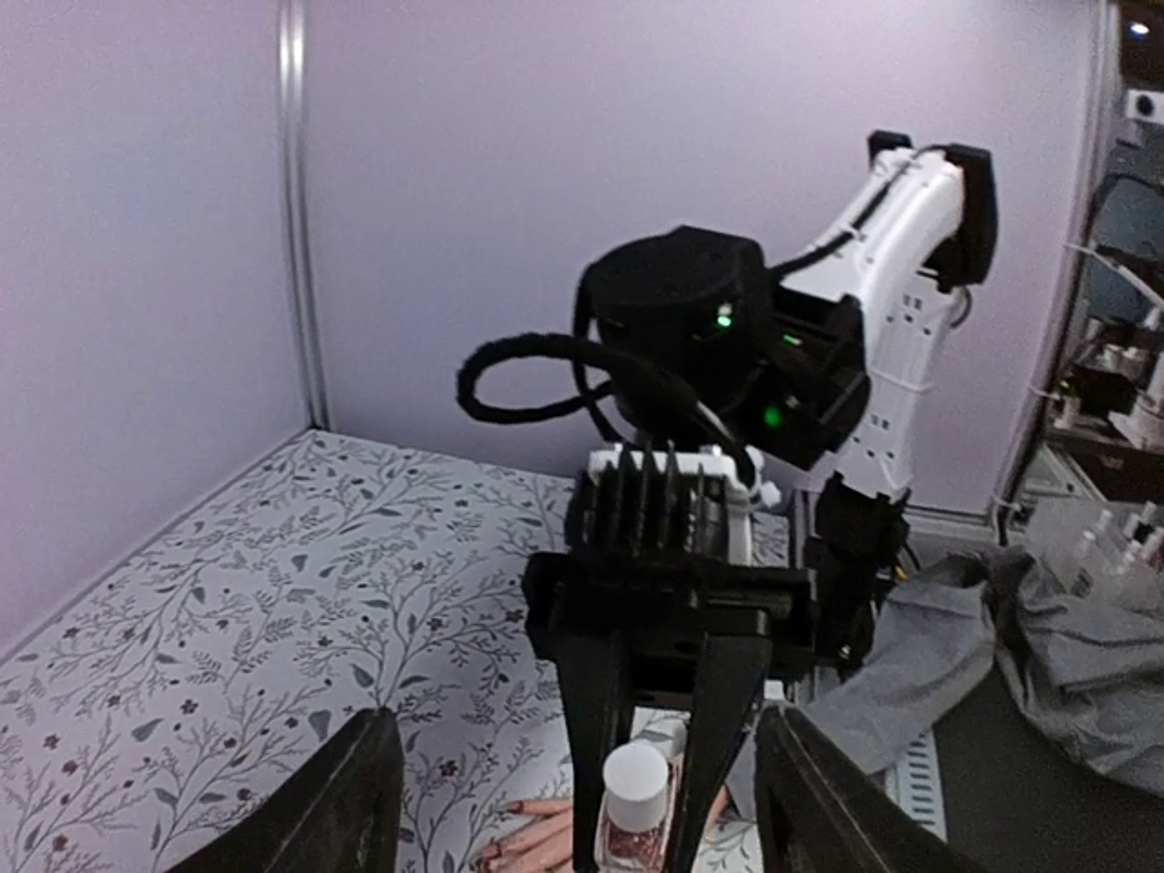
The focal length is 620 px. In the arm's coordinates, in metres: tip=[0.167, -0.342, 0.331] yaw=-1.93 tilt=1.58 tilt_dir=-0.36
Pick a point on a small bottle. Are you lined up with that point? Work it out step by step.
Small bottle: pixel (641, 777)
Spot straight below the gripper: below the picture
Offset right in the picture ~ 0.017 m
Offset up in the picture ~ 0.021 m
Picture right, in the arm's axes = (cos(yaw), sin(yaw)) = (cos(-1.93), sin(-1.93)) = (-0.352, -0.936)
Picture up, in the arm's axes = (-sin(yaw), cos(yaw)) = (0.936, -0.352)
Move = offset right * picture right + offset up * picture up = 0.017 * (-0.352, -0.936) + 0.021 * (0.936, -0.352) = (0.014, -0.023) m
Target = tip + move = (0.167, -0.342) + (0.014, -0.023) = (0.181, -0.365) m
Distance to move = sqrt(0.014**2 + (-0.023)**2) = 0.027 m
Lined up (within 0.02 m)? 0.027 >= 0.02, so no
